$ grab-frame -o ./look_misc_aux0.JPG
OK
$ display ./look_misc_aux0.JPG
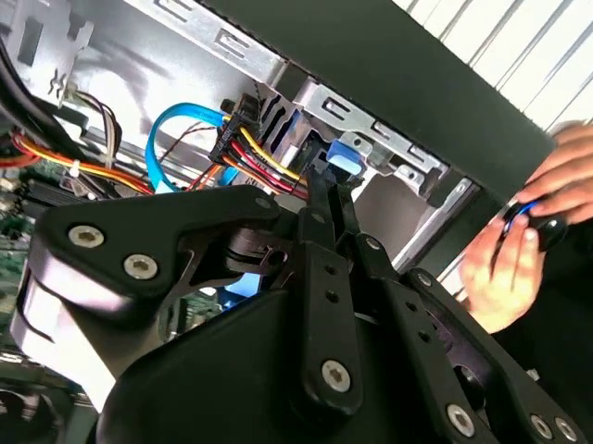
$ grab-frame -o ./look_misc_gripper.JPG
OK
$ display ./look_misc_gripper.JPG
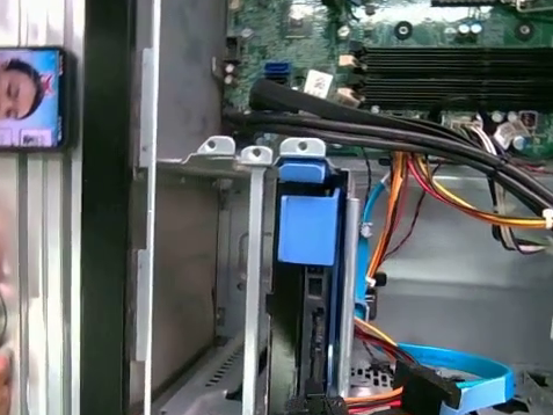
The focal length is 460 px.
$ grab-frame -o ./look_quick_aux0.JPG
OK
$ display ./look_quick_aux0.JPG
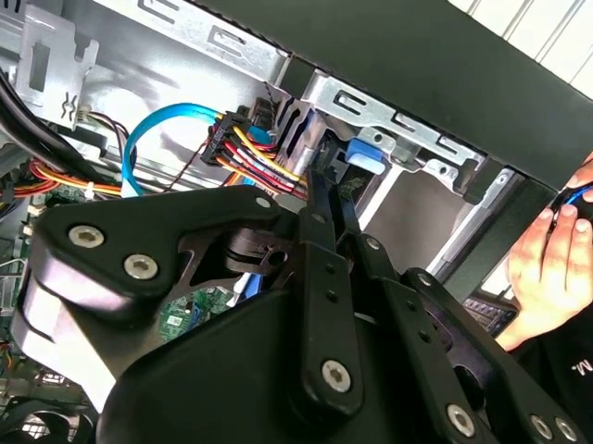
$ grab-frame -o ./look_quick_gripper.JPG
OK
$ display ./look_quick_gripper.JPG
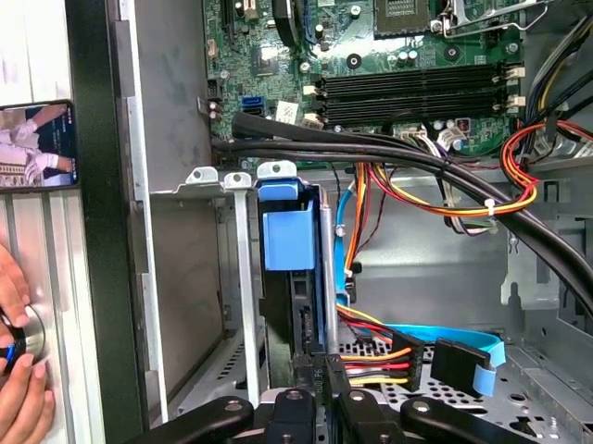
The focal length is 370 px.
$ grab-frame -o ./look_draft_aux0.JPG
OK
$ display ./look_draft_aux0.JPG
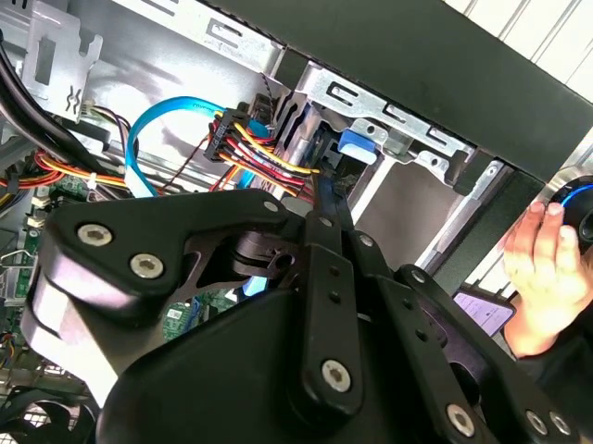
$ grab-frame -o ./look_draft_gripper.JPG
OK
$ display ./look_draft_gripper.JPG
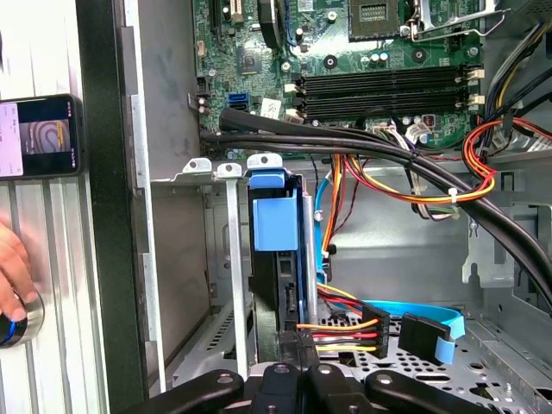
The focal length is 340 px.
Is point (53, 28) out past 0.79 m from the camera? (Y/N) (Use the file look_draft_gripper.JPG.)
N
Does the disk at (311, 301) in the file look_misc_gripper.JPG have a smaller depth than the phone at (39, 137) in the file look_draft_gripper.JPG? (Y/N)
Y
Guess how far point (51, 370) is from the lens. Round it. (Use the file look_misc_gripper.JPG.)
0.38 m
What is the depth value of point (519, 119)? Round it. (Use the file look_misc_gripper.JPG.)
0.28 m
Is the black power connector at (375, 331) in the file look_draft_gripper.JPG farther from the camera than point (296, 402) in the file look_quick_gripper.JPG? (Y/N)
Y
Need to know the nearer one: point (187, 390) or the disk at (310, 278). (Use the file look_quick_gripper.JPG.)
The disk at (310, 278)
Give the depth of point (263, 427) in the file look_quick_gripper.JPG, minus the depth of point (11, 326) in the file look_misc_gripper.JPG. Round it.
-0.28 m
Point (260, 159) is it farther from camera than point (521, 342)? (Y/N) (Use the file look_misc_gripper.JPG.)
N
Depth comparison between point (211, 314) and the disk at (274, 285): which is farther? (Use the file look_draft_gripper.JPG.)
Point (211, 314)
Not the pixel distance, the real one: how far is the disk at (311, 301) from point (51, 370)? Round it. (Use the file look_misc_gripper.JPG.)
0.30 m
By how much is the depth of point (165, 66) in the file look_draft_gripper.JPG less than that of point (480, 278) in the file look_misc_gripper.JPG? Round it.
0.06 m
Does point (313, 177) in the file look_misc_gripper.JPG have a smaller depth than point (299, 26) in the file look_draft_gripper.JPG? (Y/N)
Y
